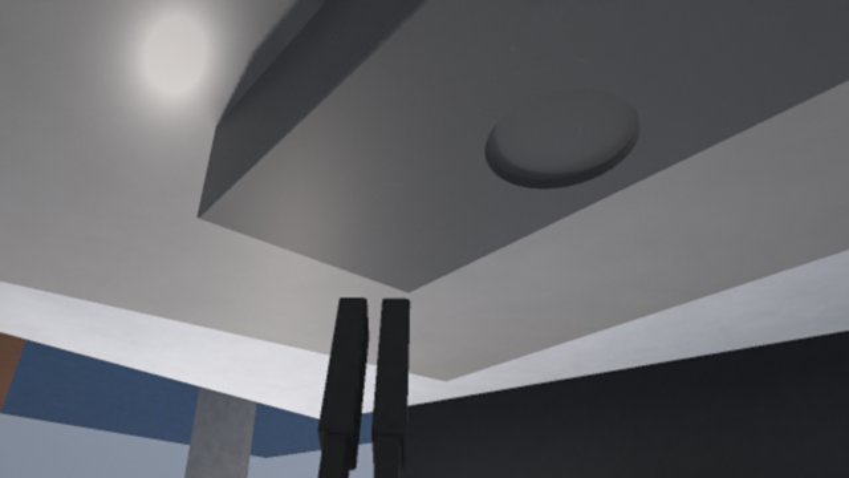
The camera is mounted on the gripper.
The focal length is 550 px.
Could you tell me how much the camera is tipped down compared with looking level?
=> 30°
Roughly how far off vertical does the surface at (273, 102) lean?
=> 0°
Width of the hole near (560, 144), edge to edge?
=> 4.3 cm
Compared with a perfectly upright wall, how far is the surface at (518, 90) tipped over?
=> 90°
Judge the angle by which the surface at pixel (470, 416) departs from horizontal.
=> 90°
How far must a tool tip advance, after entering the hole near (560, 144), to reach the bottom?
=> 0.4 cm
